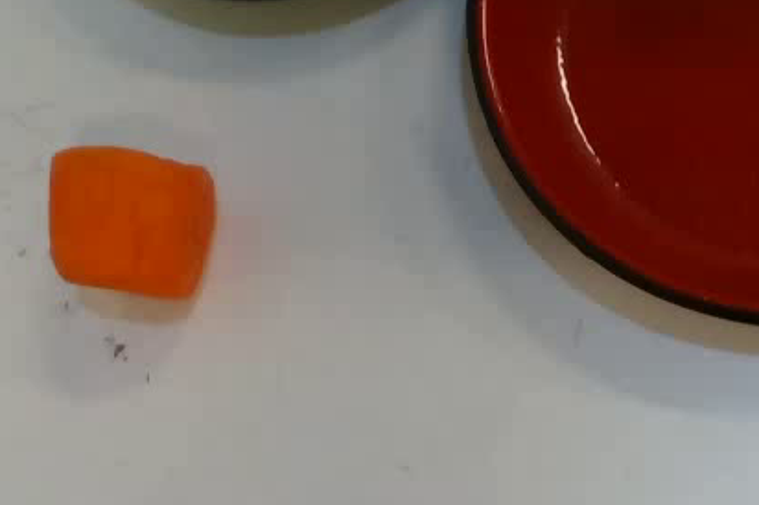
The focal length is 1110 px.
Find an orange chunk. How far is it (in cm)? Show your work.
Pixel: (131, 220)
Edge pixels: (48, 207), (213, 237)
Size in the image = √((213 − 48)² + (237 − 207)²) = 168 px
Physical size ≈ 5.9 cm
Distance = focal length × physical size / size in the image = 1110 × 5.9 / 168 = 39.0 cm
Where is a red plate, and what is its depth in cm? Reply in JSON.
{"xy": [734, 117], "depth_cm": 41.1}
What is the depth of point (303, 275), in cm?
44.1
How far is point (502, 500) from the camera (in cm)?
41.0
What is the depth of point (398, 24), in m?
0.454
